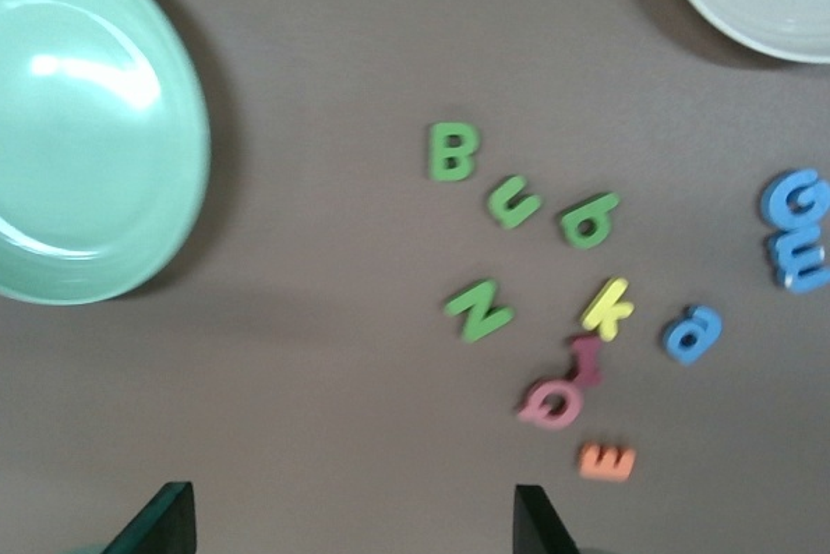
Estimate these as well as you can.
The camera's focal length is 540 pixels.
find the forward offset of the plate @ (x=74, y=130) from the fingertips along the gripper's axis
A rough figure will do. About 16 centimetres, forward only.
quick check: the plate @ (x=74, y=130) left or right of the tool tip For the plate @ (x=74, y=130), it's left.
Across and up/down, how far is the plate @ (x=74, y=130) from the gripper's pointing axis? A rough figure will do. Shift 17 centimetres left and 15 centimetres up.
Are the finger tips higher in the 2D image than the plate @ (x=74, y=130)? No.
